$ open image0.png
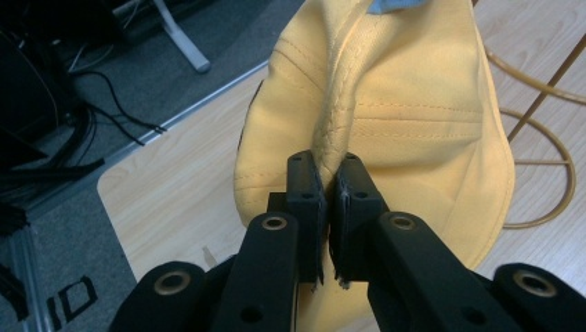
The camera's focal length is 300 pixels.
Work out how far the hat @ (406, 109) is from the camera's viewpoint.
0.128 metres
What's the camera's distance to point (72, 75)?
1.540 metres
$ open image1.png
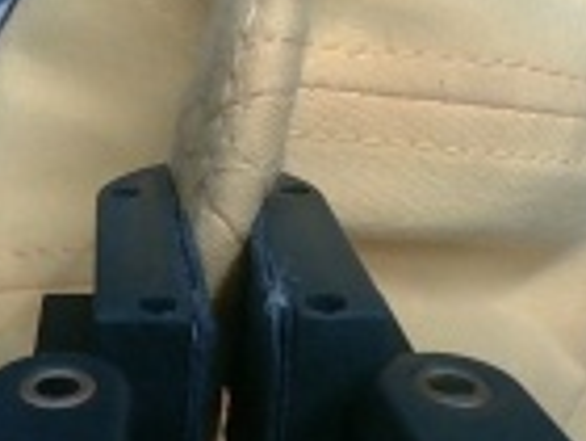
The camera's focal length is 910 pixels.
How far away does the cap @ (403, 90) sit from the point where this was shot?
0.128 metres
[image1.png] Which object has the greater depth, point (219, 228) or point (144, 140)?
Point (144, 140)
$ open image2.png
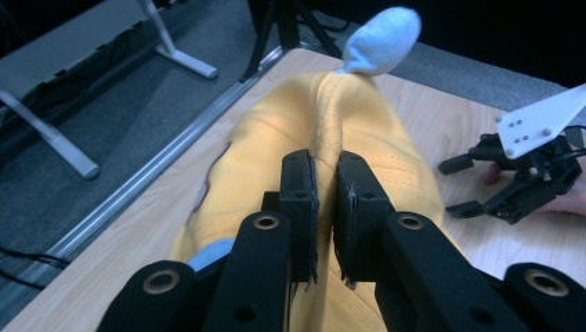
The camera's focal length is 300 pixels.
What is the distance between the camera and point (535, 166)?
0.299 metres
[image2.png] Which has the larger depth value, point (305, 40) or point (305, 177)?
Point (305, 40)
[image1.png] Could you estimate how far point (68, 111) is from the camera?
0.150 metres
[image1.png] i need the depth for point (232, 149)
0.098 metres
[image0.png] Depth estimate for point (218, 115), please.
0.441 metres
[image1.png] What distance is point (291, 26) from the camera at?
0.099 metres
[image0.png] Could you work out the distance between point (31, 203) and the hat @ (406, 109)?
1.497 metres
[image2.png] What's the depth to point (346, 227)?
0.081 metres
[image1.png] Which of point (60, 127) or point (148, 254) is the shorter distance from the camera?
Point (148, 254)
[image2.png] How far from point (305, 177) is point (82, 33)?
1.793 metres
